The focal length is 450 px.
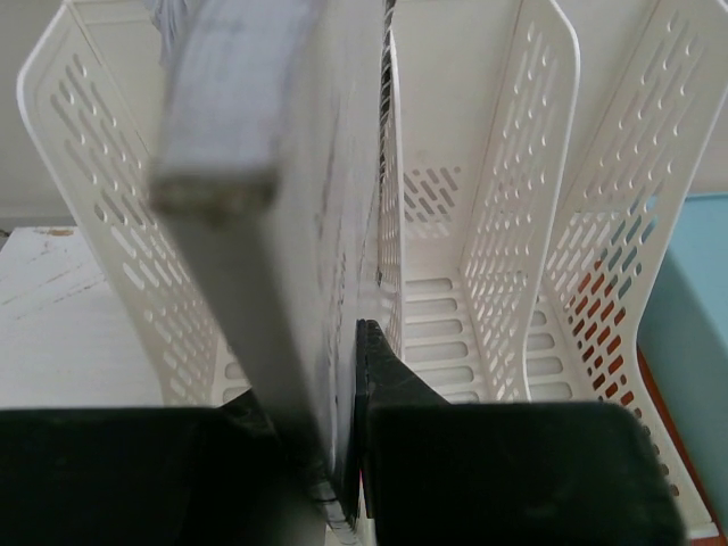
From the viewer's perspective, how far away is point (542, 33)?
0.734 feet

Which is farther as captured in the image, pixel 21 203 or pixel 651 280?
pixel 21 203

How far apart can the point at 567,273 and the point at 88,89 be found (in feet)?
1.212

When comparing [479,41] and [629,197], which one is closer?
[479,41]

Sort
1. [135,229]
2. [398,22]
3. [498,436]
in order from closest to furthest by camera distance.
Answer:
1. [498,436]
2. [398,22]
3. [135,229]

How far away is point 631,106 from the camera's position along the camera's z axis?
0.268m

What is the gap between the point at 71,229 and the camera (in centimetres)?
50.4

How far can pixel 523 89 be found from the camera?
250 millimetres

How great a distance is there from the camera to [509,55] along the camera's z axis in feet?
0.842

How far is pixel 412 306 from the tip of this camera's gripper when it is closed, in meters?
0.275

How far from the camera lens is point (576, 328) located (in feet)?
1.248

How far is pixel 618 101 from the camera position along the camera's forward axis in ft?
0.914

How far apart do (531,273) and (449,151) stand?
0.359 ft

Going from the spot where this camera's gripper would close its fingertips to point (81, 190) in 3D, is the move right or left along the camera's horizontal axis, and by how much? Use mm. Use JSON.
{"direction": "left", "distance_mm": 135}

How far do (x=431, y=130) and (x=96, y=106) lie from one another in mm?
202

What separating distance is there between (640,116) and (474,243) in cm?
15.4

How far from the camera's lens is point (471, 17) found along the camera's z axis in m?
0.242

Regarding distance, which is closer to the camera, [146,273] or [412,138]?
[146,273]

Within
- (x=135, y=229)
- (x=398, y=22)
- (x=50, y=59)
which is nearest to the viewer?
(x=50, y=59)

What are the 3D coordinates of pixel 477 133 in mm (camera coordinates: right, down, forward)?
(76, -101, 307)

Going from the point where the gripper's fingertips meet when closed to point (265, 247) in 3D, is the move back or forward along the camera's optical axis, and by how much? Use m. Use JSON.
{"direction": "back", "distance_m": 0.110}

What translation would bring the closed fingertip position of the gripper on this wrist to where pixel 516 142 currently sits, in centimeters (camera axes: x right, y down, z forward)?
(9.8, -10.0, 12.3)

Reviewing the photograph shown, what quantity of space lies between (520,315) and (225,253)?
0.283 metres

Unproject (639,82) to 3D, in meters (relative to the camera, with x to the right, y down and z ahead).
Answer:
(0.159, -0.115, 0.257)

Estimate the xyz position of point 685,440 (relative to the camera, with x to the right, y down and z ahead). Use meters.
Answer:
(0.196, 0.099, 0.271)

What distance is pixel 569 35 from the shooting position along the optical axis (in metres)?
0.201

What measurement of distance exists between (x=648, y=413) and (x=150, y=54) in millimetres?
374
